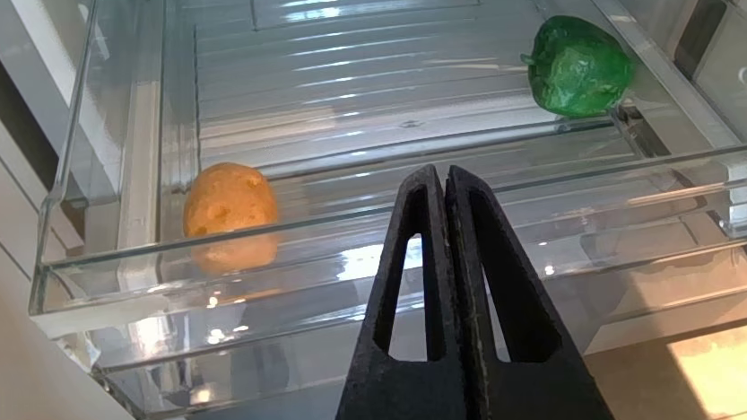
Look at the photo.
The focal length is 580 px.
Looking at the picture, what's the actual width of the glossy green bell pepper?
About 87 mm.
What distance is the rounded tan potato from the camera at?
About 362 mm.
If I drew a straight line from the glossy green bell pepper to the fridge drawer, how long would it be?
About 294 mm.
